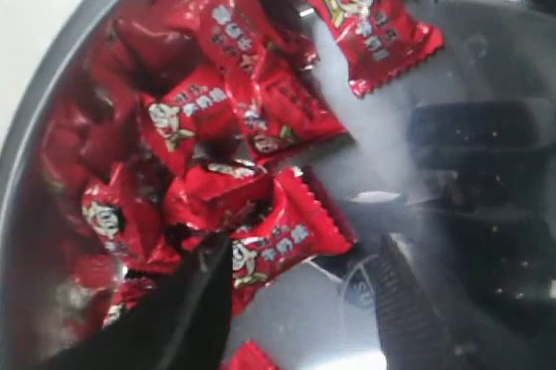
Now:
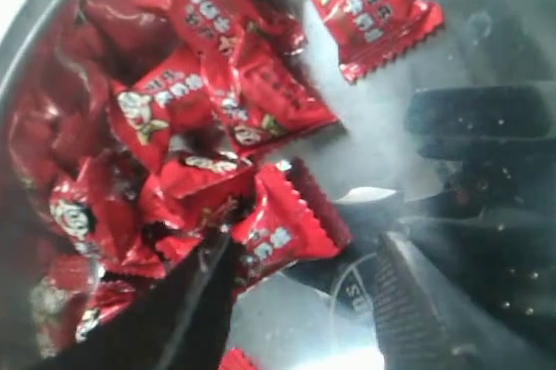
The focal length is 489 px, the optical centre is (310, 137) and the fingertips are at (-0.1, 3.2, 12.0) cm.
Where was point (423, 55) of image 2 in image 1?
[425, 73]
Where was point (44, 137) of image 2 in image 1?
[73, 144]
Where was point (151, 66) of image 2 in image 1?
[178, 80]
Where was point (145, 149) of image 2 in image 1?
[172, 156]
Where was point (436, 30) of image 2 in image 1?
[436, 51]
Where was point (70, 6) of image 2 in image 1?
[104, 25]
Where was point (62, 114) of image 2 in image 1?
[90, 123]
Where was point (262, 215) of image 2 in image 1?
[283, 213]
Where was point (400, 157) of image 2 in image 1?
[403, 164]
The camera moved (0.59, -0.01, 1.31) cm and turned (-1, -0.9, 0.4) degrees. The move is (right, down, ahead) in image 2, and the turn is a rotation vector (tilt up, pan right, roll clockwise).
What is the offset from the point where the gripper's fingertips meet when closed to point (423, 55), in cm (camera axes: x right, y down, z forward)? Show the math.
In image 1: (425, 73)
Lens distortion: small
With the camera's turn undone = (425, 73) rotated by (1, 0.9, -0.4) degrees = (433, 63)
Disparity in x = 433 - 423 = 10 px
Pixels from centre = 433 - 310 = 123 px
Depth = (focal length * move right - pixels from centre * move ahead) / disparity = (489 * 0.59 - 123 * 1.31) / 10 = (288.51 - 161.13) / 10 = 127.38 / 10 = 12.7 cm
Right of the camera = (x - centre x) * depth / focal length = (423 - 310) * 12.7 / 489 = 2.9 cm
Down from the camera = (y - centre y) * depth / focal length = (55 - 137) * 12.7 / 489 = -2.1 cm
From the fingertips = (right, down, depth) - fingertips = (2.9, -2.1, 12.7) - (-0.1, 3.2, 12.0) = (3.0, -5.3, 0.7) cm
Between the fingers? no
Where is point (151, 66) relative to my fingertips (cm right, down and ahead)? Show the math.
In image 1: (178, 80)
Lens distortion: small
With the camera's turn undone = (178, 80) rotated by (1, 0.9, -0.4) degrees = (186, 72)
Disparity in x = 186 - 151 = 35 px
Pixels from centre = 186 - 310 = -124 px
Depth = (focal length * move right - pixels from centre * move ahead) / disparity = (489 * 0.59 - (-124) * 1.31) / 35 = (288.51 - (-162.44)) / 35 = 450.95 / 35 = 12.9 cm
Right of the camera = (x - centre x) * depth / focal length = (151 - 310) * 12.9 / 489 = -4.2 cm
Down from the camera = (y - centre y) * depth / focal length = (66 - 137) * 12.9 / 489 = -1.9 cm
From the fingertips = (right, down, depth) - fingertips = (-4.2, -1.9, 12.9) - (-0.1, 3.2, 12.0) = (-4.1, -5.1, 0.9) cm
Between the fingers? no
